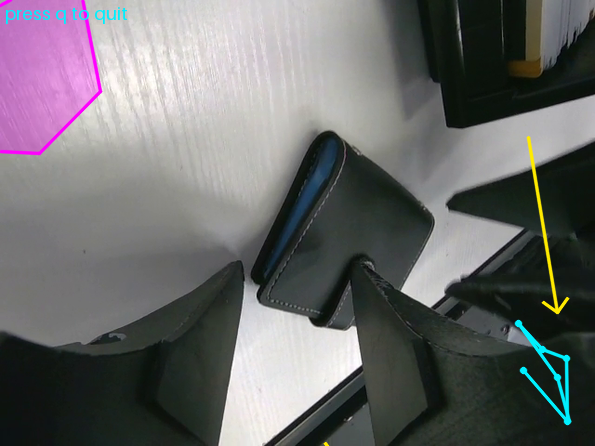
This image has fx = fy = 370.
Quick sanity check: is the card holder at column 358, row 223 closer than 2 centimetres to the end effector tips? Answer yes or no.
No
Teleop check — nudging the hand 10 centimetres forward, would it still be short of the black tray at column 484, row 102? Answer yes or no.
No
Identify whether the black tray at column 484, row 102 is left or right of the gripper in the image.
Right
